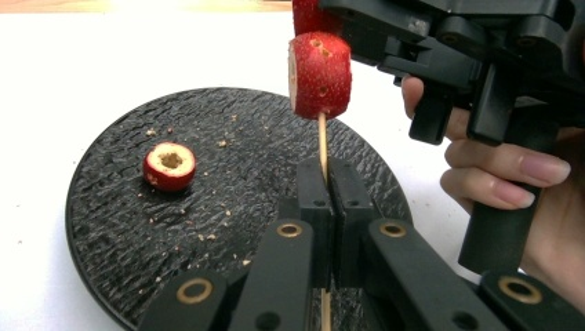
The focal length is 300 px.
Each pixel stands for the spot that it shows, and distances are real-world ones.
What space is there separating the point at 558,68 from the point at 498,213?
0.211 feet

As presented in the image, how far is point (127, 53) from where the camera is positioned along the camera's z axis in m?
0.292

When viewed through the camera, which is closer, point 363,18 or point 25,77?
point 363,18

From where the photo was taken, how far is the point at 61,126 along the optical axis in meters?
0.209

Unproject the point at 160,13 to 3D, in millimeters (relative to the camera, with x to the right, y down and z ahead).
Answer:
(-165, -191, 371)

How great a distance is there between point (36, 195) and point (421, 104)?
221 mm

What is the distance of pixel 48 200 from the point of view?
0.170 m

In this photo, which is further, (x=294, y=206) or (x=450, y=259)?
(x=450, y=259)

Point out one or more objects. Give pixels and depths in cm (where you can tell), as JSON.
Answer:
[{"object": "plate", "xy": [236, 138], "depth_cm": 23.2}, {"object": "red fruit", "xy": [318, 76], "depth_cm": 9.0}, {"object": "thin wooden skewer", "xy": [320, 142]}]

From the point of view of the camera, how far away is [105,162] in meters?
0.174

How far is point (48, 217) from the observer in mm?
164

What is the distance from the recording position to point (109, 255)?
139 mm

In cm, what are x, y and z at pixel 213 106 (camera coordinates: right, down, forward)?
(-6.4, -4.7, 24.1)

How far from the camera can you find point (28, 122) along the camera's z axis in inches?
8.03

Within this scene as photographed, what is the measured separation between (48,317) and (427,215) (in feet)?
0.814

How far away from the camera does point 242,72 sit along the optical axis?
32.4 centimetres

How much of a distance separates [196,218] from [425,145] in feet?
0.824

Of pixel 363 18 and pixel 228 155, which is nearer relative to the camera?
pixel 363 18
